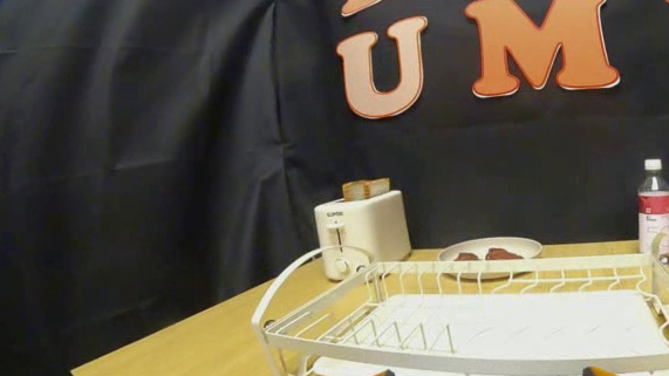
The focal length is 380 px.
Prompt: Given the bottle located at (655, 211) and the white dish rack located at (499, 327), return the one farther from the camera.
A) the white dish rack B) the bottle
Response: B

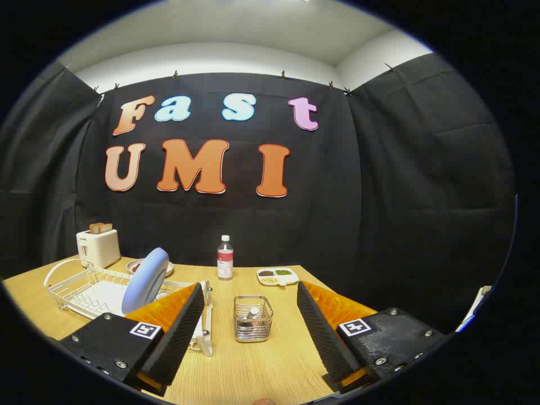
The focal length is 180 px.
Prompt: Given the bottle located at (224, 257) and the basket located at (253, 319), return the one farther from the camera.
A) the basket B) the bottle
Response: B

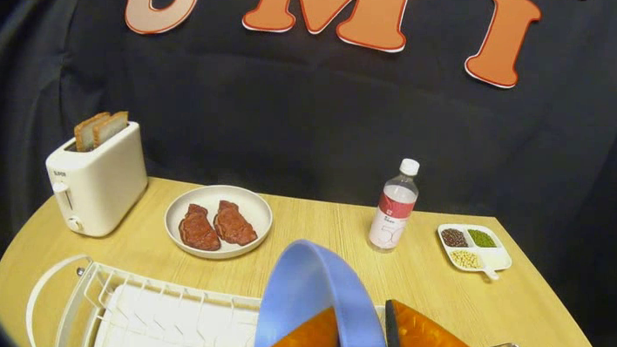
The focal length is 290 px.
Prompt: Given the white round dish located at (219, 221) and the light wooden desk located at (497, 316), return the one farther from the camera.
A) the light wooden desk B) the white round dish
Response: B

